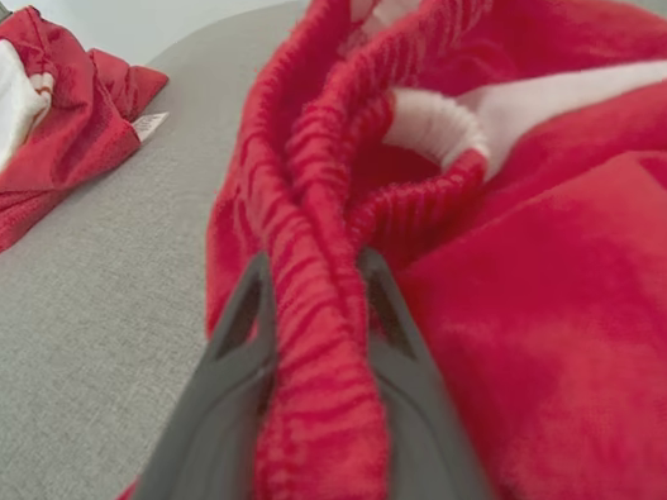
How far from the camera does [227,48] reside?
468 mm

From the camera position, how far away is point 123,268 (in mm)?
281

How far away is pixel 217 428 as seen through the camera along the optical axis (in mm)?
73

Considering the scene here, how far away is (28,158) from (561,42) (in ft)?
1.008

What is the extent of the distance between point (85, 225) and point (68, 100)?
0.251ft

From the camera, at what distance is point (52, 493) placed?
0.686ft

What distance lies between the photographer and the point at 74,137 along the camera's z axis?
0.356 meters

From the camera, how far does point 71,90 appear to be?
1.171 feet

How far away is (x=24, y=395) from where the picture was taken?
0.257 metres

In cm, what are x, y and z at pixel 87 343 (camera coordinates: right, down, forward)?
(-10.1, 3.8, 25.5)

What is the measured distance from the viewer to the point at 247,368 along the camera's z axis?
0.081m

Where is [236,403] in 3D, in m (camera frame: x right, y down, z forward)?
(-0.012, 0.019, 0.077)

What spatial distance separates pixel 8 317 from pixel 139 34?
0.748 metres

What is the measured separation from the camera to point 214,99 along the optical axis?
0.380 metres

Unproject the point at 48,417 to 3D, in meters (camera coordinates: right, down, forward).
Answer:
(-0.110, 0.064, 0.238)
